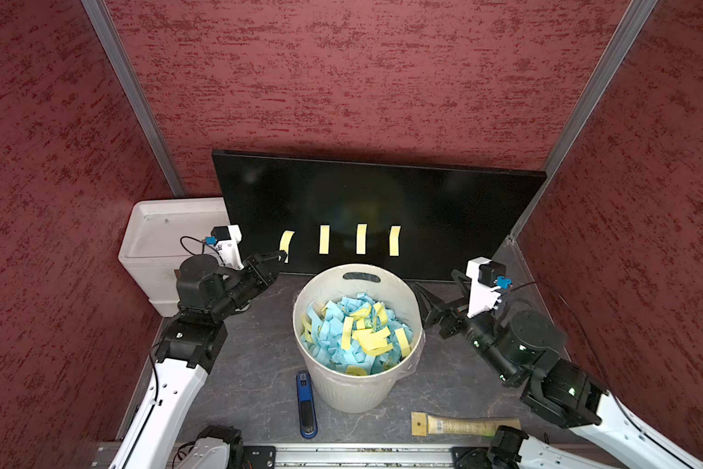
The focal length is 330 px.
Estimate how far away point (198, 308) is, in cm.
51.0
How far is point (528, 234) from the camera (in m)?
1.19
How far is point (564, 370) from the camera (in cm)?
46.8
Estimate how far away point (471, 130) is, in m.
0.97
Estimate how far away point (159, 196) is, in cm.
102.4
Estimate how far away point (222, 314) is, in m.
0.56
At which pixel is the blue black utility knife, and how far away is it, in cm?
(305, 391), 83.0 cm
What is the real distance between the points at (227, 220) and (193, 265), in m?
0.23
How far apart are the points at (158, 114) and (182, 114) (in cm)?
7.0
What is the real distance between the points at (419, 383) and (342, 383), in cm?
35.8
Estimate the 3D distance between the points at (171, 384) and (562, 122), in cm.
115.1
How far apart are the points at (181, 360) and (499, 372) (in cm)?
46.4
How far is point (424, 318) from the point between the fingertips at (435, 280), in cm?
8.5
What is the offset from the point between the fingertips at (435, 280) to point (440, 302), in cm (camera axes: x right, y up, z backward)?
-1.5, -3.1, 8.5
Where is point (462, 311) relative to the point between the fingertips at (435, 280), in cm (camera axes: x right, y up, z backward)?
1.5, -4.3, 9.3
